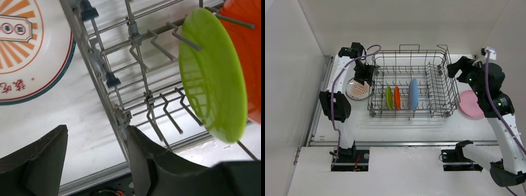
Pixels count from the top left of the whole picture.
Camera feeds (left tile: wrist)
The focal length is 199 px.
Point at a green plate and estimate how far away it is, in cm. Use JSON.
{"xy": [213, 79], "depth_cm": 17.9}
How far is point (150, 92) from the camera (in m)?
0.343
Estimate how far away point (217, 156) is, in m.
0.511
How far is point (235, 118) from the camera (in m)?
0.171
